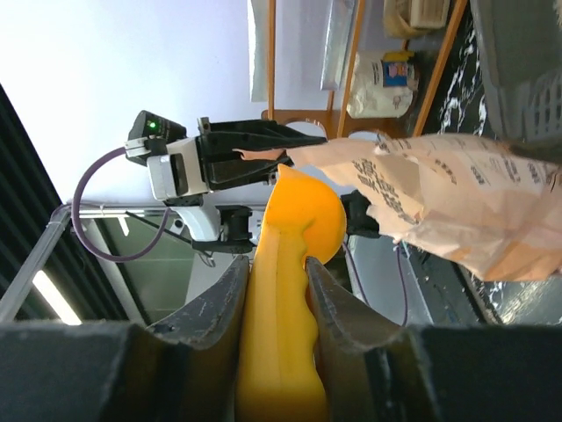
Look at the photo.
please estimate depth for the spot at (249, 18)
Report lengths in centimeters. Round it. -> 58 cm
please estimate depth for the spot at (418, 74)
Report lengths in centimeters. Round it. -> 62 cm
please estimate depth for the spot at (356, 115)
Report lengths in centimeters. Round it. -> 66 cm
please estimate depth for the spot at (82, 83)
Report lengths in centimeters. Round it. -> 80 cm
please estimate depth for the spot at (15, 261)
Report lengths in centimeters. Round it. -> 242 cm
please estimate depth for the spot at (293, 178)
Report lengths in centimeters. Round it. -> 20 cm
